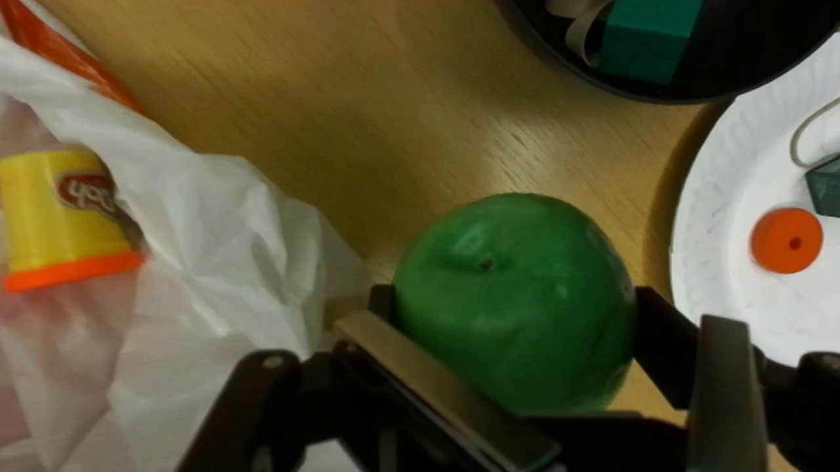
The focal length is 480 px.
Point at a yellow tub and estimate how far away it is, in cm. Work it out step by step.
Pixel: (63, 210)
Edges: (52, 150), (76, 280)
Size in pixels = √((76 − 52)² + (280 − 150)²) = 132 px
True size ≈ 5.6 cm
Depth = focal length × true size / size in pixels = 480 × 5.6 / 132 = 20.4 cm
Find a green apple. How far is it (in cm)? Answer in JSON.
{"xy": [519, 308], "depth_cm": 12.5}
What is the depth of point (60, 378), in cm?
22.6
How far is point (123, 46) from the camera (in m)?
0.228
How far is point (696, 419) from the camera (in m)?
0.085
